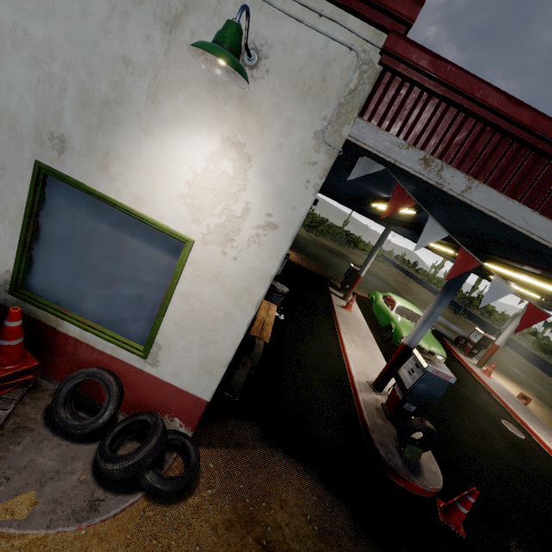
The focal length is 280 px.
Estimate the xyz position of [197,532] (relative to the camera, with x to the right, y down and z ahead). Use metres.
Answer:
(-0.81, 2.63, 2.83)

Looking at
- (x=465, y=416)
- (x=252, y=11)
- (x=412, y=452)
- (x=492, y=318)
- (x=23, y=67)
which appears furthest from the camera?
(x=492, y=318)

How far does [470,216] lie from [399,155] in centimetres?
276

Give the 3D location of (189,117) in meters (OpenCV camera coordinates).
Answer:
(-0.79, -1.44, 2.51)

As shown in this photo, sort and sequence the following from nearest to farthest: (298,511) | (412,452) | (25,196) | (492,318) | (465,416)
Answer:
1. (25,196)
2. (298,511)
3. (412,452)
4. (465,416)
5. (492,318)

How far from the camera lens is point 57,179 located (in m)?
2.83

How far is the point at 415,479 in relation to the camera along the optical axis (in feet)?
15.2

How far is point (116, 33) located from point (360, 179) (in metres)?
5.05

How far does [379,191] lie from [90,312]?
6.12 metres

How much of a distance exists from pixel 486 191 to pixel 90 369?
4.45 metres

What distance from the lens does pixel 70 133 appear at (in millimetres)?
2643

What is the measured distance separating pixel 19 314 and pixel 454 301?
178 feet

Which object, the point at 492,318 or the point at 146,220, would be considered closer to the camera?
the point at 146,220

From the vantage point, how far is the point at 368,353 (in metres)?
8.54

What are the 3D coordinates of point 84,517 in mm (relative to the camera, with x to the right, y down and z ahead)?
(-1759, 2227, 2541)

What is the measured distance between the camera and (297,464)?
162 inches

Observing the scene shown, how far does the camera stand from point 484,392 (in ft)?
36.1

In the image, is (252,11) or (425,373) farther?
(425,373)

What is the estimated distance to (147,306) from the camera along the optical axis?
3135mm

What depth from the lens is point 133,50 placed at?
240cm

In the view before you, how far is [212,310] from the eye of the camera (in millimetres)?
3010

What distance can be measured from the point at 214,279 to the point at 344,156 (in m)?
2.02

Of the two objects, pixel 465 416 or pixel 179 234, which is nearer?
pixel 179 234
